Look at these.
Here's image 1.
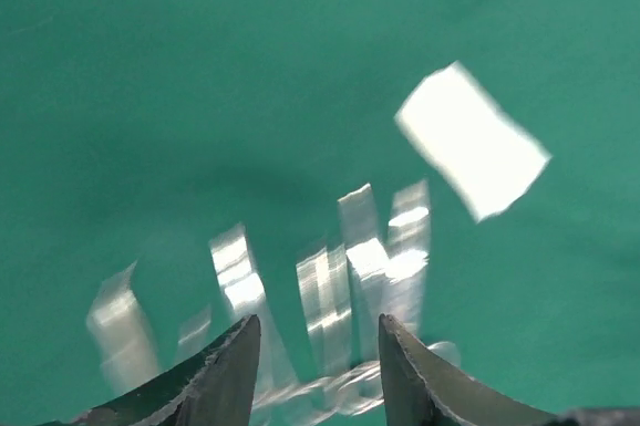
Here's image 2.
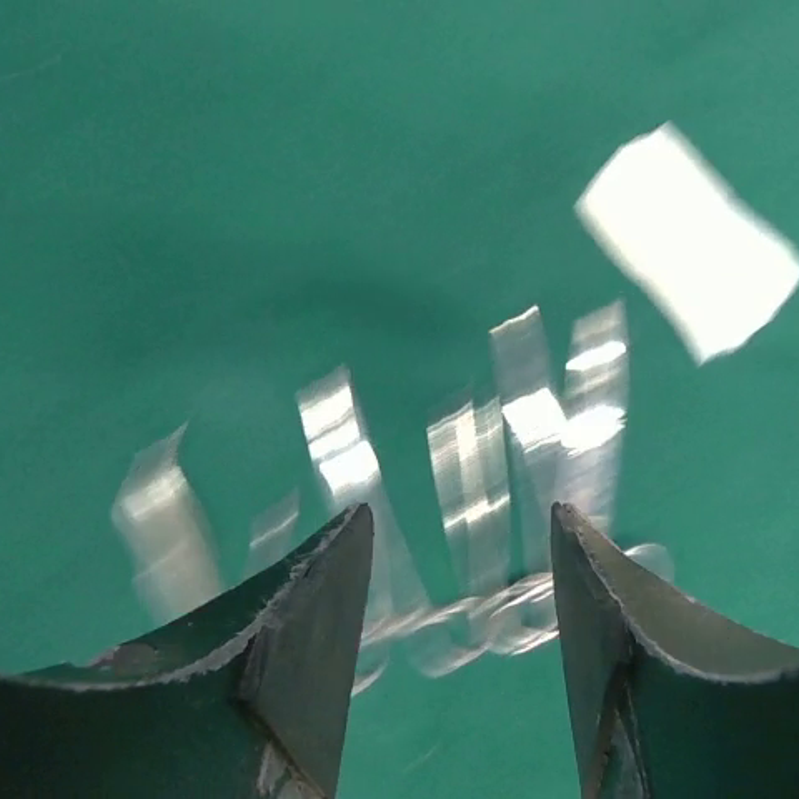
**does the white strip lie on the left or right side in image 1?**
right

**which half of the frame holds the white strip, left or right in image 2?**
right

